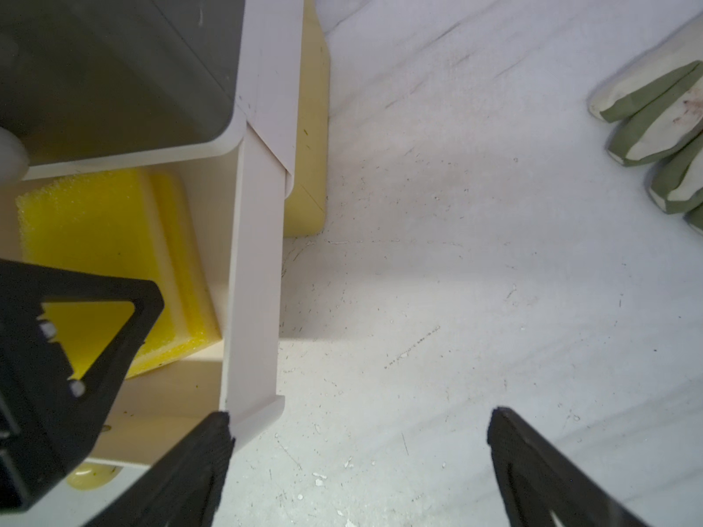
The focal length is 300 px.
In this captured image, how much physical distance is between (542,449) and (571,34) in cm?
34.3

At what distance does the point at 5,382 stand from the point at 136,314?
58 mm

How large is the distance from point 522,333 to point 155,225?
0.872 feet

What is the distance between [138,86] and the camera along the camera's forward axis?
10.7cm

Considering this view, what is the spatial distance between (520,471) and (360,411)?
0.18m

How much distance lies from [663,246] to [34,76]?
1.200 ft

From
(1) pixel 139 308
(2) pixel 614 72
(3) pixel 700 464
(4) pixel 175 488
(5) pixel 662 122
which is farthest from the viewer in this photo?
(2) pixel 614 72

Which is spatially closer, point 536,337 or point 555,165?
point 536,337

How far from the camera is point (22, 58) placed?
0.315 feet

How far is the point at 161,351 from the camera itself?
6.73 inches

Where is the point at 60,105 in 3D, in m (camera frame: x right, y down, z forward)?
(-0.114, -0.058, 0.116)

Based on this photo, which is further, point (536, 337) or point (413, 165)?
point (413, 165)

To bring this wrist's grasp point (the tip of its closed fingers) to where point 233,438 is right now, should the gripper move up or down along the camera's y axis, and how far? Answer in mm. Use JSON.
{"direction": "down", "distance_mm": 23}

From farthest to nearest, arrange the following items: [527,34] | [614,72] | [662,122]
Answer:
1. [527,34]
2. [614,72]
3. [662,122]

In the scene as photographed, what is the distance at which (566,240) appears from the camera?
232mm

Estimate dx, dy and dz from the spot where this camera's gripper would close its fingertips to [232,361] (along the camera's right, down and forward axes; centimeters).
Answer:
(-5.7, -0.7, 4.3)

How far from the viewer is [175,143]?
5.48 inches

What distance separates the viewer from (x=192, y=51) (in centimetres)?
11.2

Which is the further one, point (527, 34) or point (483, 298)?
point (527, 34)

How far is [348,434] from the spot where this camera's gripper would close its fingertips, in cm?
16.4

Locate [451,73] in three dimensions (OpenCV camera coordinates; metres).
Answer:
(0.097, -0.173, 0.283)

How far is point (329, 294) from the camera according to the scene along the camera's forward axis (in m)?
0.27

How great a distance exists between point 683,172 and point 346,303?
26.9 cm

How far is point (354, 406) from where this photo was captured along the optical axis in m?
0.24

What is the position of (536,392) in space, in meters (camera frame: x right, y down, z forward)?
(0.136, 0.089, 0.217)

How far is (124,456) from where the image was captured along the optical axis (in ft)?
0.47

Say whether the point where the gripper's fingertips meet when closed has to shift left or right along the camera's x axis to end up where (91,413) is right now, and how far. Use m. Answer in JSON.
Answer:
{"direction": "left", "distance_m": 0.093}
